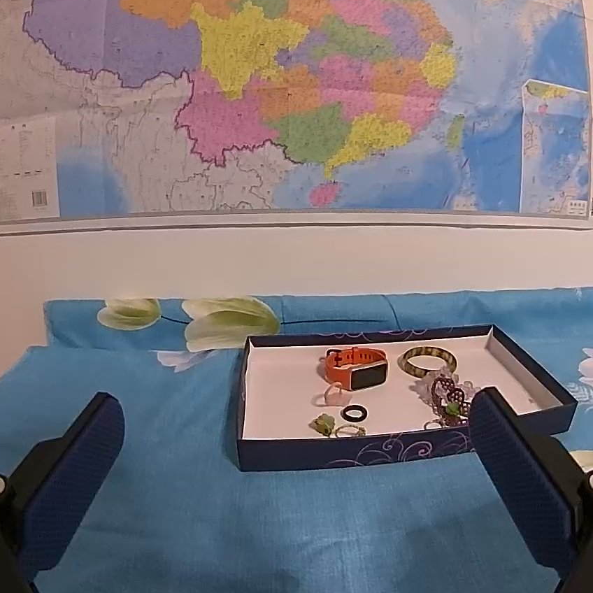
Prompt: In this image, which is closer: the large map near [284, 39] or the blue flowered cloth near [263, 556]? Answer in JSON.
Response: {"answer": "blue flowered cloth"}

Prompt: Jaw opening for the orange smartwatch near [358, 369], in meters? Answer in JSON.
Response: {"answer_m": 0.064}

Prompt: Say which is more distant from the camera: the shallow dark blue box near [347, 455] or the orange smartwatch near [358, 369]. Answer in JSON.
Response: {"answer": "orange smartwatch"}

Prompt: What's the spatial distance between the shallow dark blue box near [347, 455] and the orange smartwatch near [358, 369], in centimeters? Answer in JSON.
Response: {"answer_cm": 11.6}

